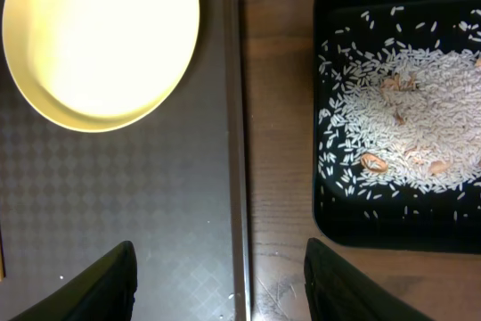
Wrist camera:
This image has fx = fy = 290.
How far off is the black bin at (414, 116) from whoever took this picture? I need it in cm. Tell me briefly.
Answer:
That's 21.2 centimetres.
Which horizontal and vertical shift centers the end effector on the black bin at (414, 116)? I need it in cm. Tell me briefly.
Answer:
It needs 14.7 centimetres right and 1.2 centimetres up.
